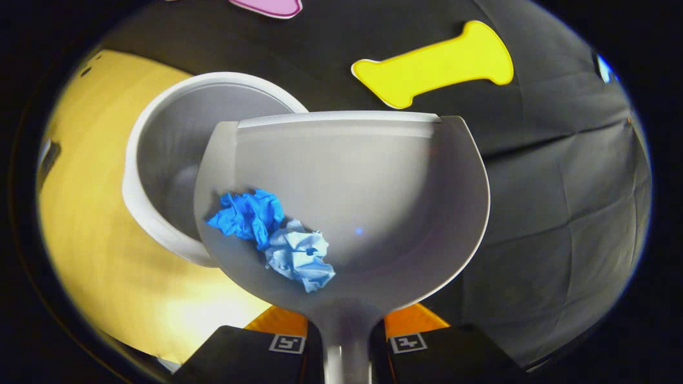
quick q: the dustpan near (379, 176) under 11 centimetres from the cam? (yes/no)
No.
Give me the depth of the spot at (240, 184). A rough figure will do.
15 centimetres or so.
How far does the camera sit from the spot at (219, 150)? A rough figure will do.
Close to 13 centimetres.
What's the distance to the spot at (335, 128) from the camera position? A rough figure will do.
Looks like 15 centimetres.
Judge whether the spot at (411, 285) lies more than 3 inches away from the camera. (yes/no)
Yes.
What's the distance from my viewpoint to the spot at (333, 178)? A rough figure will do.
About 15 centimetres.
